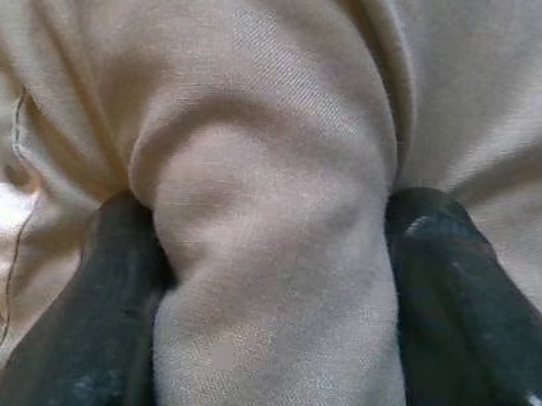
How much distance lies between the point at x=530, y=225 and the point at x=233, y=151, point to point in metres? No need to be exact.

0.07 metres

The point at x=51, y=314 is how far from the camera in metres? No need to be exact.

0.06 metres

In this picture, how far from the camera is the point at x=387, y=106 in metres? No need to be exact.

0.08 metres

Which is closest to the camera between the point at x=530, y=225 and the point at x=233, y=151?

the point at x=233, y=151

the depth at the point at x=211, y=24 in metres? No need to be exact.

0.07 metres

